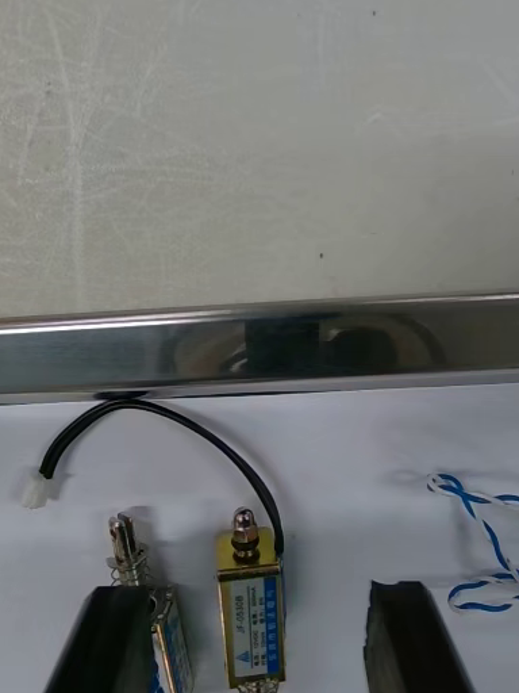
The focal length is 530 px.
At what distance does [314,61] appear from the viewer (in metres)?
0.11

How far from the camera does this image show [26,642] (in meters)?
0.13

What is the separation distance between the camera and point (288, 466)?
4.84 inches

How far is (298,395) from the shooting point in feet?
0.39

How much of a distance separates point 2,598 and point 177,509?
0.168 feet

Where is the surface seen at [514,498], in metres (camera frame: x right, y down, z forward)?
(0.060, 0.036, 0.124)

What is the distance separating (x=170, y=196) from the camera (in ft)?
0.37

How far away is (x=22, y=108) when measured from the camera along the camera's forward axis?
0.11 meters

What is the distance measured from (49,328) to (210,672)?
101 millimetres

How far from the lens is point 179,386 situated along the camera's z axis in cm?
9.1

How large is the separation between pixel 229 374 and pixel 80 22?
77mm

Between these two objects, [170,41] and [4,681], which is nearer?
[170,41]

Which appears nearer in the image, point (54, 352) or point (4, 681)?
point (54, 352)

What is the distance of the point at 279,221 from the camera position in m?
0.11

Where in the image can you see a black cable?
(168, 413)

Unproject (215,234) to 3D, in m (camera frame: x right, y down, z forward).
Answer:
(-0.009, -0.024, 0.114)

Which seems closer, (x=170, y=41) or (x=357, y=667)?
(x=170, y=41)
